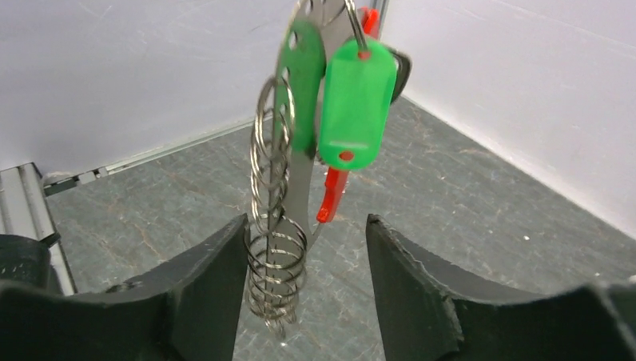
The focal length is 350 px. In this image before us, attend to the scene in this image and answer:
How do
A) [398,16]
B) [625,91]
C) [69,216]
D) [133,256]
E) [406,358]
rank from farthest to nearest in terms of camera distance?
[398,16] → [625,91] → [69,216] → [133,256] → [406,358]

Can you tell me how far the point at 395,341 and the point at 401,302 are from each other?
0.01m

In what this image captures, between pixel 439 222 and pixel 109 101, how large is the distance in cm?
55.7

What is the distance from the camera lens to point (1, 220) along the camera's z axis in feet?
1.46

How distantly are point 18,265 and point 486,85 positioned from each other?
0.74m

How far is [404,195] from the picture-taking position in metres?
0.57

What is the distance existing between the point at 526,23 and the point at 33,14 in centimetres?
73.1

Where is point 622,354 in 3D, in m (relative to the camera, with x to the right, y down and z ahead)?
(0.028, 0.016, 0.032)

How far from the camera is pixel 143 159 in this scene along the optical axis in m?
0.58

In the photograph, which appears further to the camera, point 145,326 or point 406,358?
point 406,358

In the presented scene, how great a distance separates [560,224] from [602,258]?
0.07 meters

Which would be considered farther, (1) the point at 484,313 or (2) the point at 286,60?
(2) the point at 286,60

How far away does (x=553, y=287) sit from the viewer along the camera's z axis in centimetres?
46.9

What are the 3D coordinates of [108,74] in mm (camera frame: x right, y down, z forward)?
(-323, -162, 522)

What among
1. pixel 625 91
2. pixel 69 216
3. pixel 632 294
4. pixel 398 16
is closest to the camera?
pixel 632 294

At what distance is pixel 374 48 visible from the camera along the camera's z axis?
0.10 m

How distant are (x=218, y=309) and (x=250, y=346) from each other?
1.023ft

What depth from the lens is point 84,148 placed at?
1.842 feet

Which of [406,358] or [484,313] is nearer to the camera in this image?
[484,313]

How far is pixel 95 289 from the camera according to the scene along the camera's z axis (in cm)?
39.7

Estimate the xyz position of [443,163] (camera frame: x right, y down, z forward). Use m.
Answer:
(0.231, -0.031, 0.639)

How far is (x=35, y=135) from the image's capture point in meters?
0.51

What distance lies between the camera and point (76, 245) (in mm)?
435
